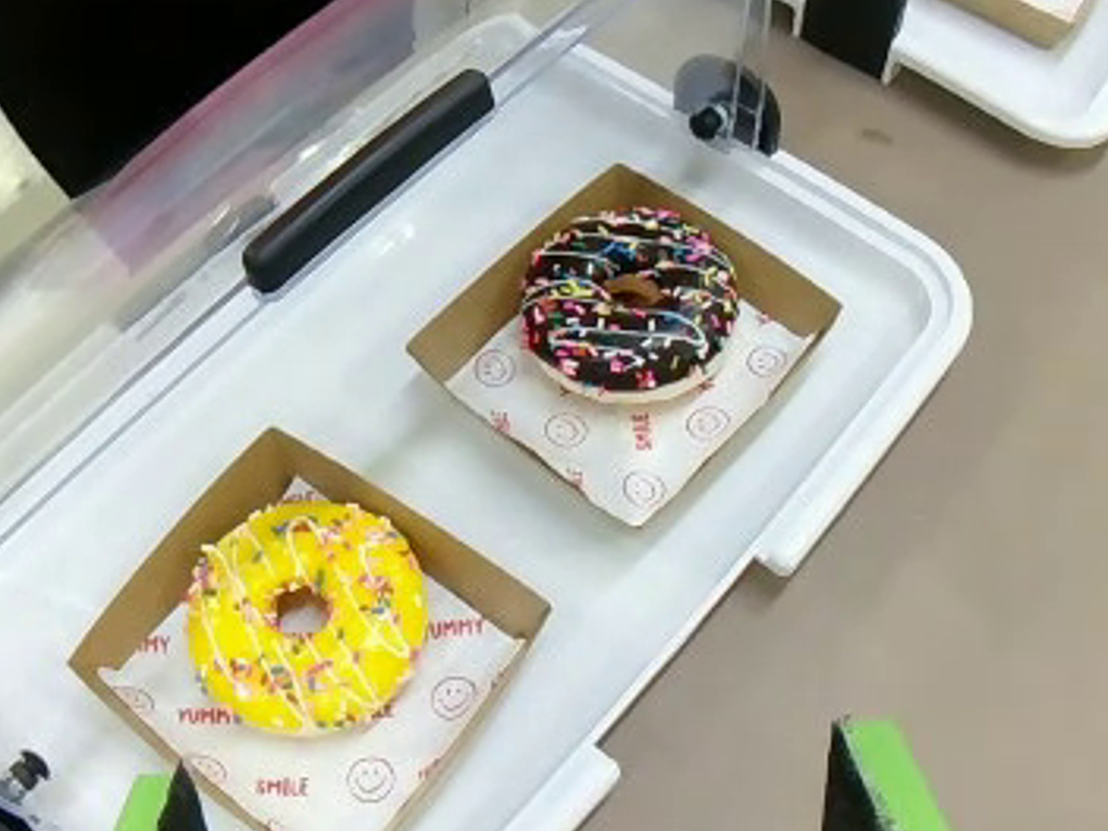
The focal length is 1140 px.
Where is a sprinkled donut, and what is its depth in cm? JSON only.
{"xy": [627, 310], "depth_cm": 47.2}
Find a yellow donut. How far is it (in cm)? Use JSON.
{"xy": [335, 561], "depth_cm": 42.8}
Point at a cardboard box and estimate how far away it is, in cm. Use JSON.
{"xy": [278, 461], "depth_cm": 46.2}
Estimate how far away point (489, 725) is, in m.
0.42
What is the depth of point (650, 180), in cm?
51.7
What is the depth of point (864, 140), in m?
0.57
